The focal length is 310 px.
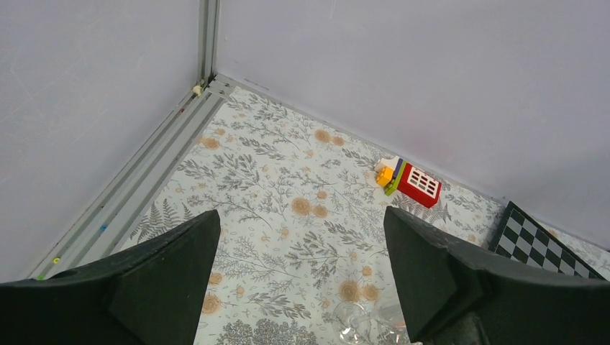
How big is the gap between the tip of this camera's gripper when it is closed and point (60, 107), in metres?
0.40

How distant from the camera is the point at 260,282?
0.51 metres

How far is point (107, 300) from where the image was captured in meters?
0.07

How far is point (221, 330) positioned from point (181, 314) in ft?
1.33

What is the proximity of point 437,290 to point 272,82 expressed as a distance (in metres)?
0.70

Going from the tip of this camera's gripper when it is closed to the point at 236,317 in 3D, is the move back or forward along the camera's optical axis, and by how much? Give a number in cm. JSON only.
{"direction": "forward", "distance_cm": 32.2}

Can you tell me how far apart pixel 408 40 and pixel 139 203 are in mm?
565

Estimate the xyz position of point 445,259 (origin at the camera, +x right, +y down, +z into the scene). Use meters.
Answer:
(0.038, 0.023, 0.085)

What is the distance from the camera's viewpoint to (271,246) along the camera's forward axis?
1.803 feet

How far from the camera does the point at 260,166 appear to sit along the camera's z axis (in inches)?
25.01

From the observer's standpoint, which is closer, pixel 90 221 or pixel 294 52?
pixel 90 221

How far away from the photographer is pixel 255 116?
70.6cm

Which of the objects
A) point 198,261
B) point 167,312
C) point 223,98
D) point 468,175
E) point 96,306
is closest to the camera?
point 96,306

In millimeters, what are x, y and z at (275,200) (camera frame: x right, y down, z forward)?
(-59, 49, 602)

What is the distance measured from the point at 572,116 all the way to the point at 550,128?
0.130 ft

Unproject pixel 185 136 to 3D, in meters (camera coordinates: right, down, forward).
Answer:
(-0.247, -0.079, 0.628)

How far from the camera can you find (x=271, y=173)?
63.4 cm

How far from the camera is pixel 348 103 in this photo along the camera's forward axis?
0.72m

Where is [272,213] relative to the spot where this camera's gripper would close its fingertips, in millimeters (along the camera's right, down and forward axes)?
(-62, 52, 436)

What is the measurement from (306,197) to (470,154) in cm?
41.4

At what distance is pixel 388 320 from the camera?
1.763 ft

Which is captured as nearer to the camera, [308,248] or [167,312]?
[167,312]

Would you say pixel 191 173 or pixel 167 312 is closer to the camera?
pixel 167 312

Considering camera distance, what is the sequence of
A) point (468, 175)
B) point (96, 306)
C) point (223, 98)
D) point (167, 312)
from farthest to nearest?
point (468, 175)
point (223, 98)
point (167, 312)
point (96, 306)

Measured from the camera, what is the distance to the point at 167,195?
0.54m

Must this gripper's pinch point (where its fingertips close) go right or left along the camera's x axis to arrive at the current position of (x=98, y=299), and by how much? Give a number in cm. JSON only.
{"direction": "left", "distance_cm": 4.0}

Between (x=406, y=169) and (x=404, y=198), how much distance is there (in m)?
0.07
